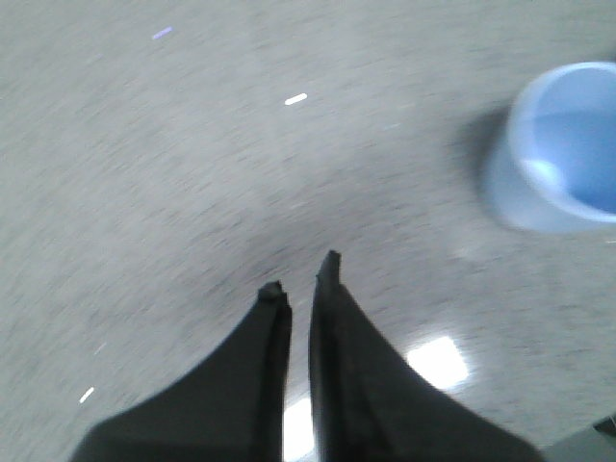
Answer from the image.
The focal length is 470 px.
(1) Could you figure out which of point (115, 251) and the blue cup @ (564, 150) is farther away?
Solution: point (115, 251)
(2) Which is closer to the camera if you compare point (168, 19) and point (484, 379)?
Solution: point (484, 379)
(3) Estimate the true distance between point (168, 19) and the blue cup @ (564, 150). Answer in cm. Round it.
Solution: 30 cm
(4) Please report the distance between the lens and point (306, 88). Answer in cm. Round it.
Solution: 35 cm
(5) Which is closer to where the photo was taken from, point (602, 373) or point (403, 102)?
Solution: point (602, 373)
